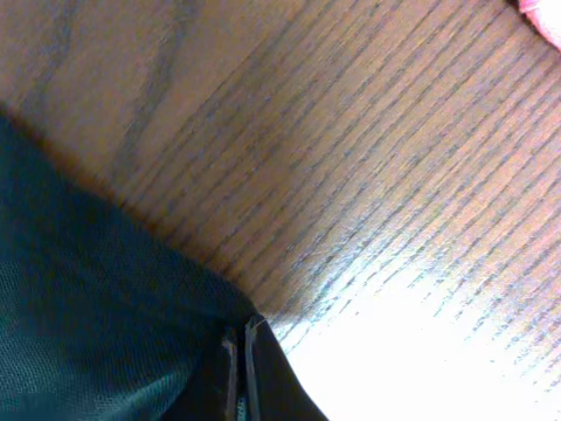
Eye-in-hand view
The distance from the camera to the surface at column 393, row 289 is 10 centimeters.
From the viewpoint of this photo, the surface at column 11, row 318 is 9 centimeters away.
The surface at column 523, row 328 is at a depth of 10 centimeters.
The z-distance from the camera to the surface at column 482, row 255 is 10 centimeters.
